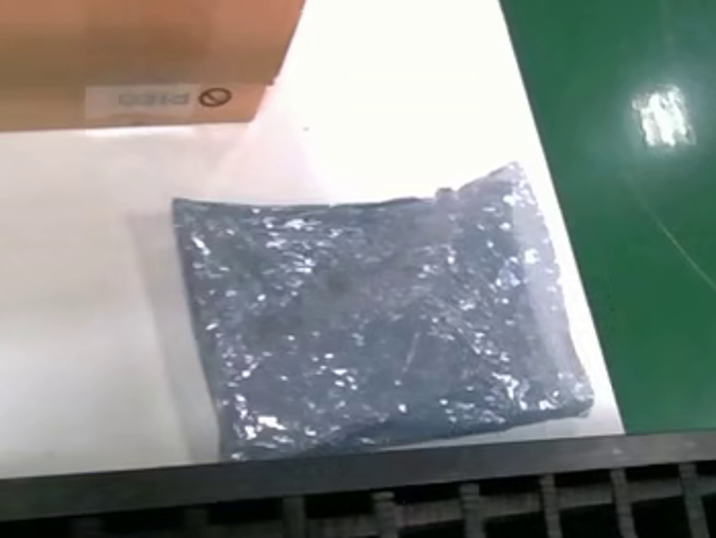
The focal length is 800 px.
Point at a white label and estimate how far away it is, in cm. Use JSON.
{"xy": [170, 101], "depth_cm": 45.1}
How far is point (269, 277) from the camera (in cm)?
46.1
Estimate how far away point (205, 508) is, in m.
0.31
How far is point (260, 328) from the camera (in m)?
0.45
